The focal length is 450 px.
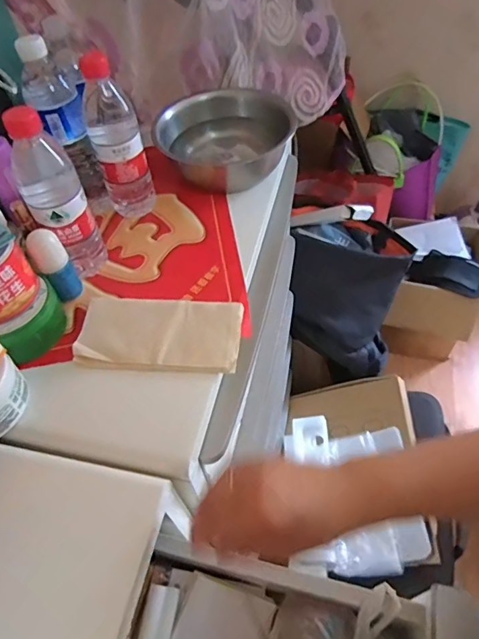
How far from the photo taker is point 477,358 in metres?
1.540

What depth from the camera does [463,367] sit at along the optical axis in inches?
60.31

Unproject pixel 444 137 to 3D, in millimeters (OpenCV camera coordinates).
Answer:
(713, -632, 1562)

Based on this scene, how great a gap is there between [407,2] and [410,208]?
24.52 inches

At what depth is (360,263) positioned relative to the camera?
3.515 feet

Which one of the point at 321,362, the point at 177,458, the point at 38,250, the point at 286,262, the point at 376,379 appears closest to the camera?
the point at 177,458

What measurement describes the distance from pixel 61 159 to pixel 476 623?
56.7cm

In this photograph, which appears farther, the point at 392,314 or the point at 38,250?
the point at 392,314

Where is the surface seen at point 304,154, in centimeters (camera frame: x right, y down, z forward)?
(22.6, -57.1, 155.4)

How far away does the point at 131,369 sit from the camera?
48.3cm

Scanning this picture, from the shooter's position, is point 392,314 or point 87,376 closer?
point 87,376

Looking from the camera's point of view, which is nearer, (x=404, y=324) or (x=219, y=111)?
(x=219, y=111)

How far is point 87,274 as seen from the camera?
58.3cm

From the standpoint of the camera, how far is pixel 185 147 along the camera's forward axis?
68.3cm

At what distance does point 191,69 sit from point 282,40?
0.262 m

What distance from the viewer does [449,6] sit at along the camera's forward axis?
1370 mm

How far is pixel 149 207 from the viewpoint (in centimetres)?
65.4

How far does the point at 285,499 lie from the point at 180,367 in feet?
0.648

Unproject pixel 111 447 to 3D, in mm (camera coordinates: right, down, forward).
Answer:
(-125, 126, 442)

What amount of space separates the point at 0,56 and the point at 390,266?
877 millimetres

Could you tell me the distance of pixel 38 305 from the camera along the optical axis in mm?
486

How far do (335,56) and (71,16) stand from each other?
24.82 inches

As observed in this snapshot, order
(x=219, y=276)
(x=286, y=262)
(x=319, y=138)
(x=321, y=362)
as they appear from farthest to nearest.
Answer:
(x=319, y=138)
(x=321, y=362)
(x=286, y=262)
(x=219, y=276)
